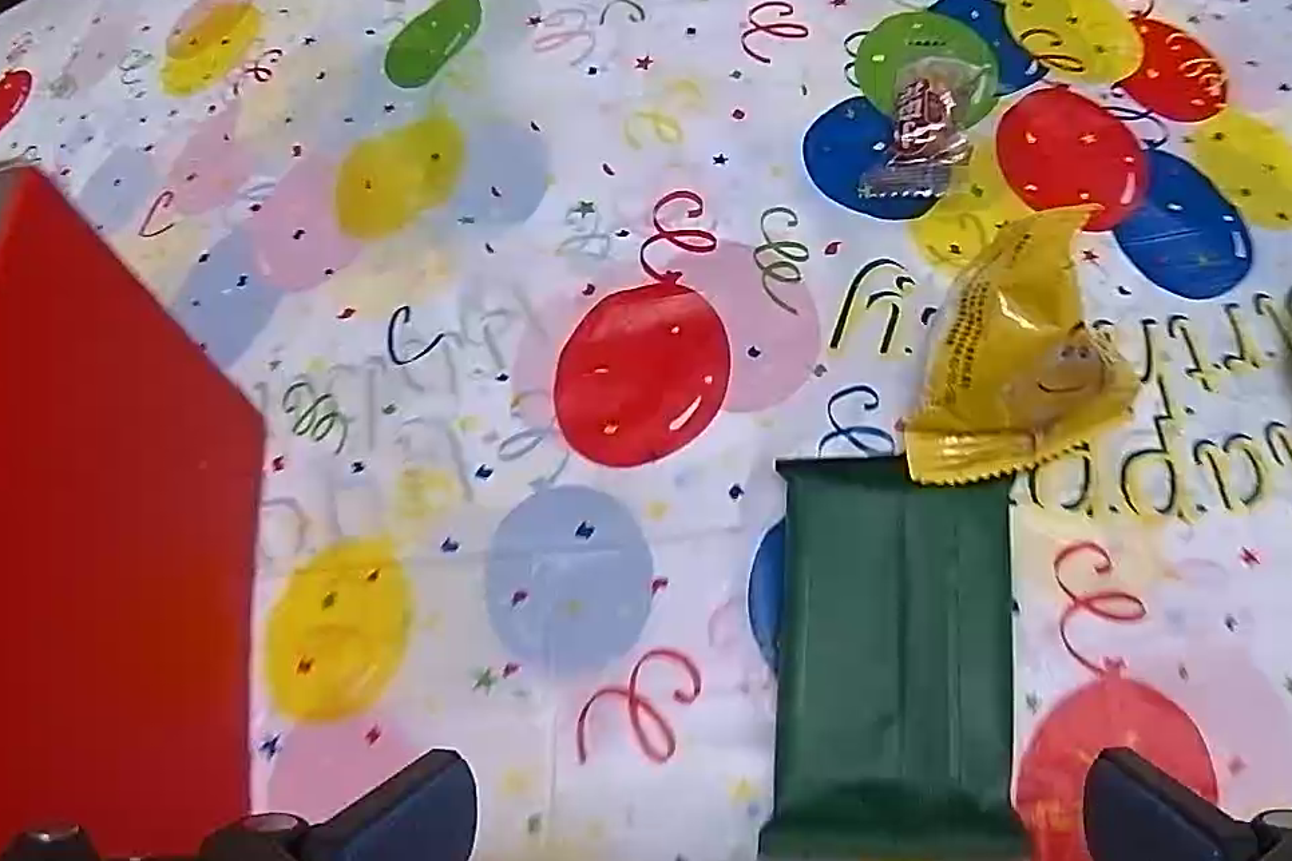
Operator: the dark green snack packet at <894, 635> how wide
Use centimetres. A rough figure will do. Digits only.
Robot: 5
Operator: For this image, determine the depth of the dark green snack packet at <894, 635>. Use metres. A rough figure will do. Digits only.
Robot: 0.20
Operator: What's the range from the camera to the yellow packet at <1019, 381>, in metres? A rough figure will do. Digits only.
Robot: 0.20
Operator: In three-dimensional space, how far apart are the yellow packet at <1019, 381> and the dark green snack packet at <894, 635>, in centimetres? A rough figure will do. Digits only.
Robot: 6
